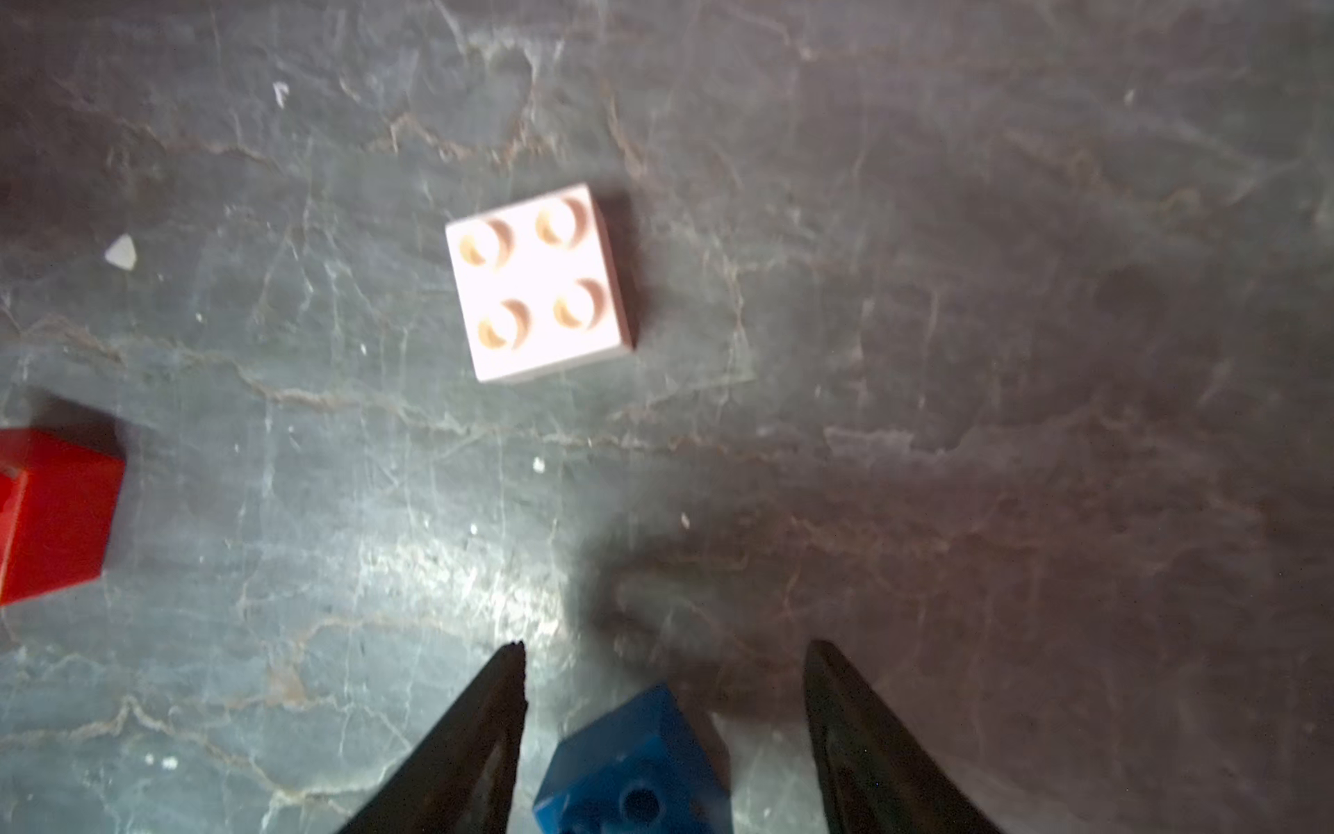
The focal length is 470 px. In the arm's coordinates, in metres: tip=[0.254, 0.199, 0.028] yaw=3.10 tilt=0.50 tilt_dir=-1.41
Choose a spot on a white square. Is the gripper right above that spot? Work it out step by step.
White square: at (530, 253)
Where the gripper would land: (670, 631)
Gap right in the picture ≈ -0.028 m
Gap up in the picture ≈ 0.081 m
Picture right, in the arm's axes = (cos(yaw), sin(yaw)) = (cos(3.10), sin(3.10)) = (-0.999, 0.042)
Picture up, in the arm's axes = (-sin(yaw), cos(yaw)) = (-0.042, -0.999)
Move = gap right × picture right + gap up × picture up = -0.028 × (-0.999, 0.042) + 0.081 × (-0.042, -0.999) = (0.025, -0.082) m
Goal = tip + move = (0.254, 0.199) + (0.025, -0.082) = (0.279, 0.117) m
Distance to move = √(0.025² + (-0.082)²) = 0.086 m
Lined up (within 0.02 m)? 0.086 ≥ 0.02, so no
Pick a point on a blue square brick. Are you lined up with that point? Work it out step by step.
Blue square brick: at (632, 777)
Where the gripper would land: (670, 631)
Gap right in the picture ≈ -0.006 m
Gap up in the picture ≈ -0.020 m
Picture right, in the arm's axes = (cos(yaw), sin(yaw)) = (cos(3.10), sin(3.10)) = (-0.999, 0.042)
Picture up, in the arm's axes = (-sin(yaw), cos(yaw)) = (-0.042, -0.999)
Move = gap right × picture right + gap up × picture up = -0.006 × (-0.999, 0.042) + (-0.020) × (-0.042, -0.999) = (0.007, 0.020) m
Goal = tip + move = (0.254, 0.199) + (0.007, 0.020) = (0.261, 0.219) m
Distance to move = √(0.007² + 0.020²) = 0.021 m
Lined up (within 0.02 m)? 0.021 ≥ 0.02, so no
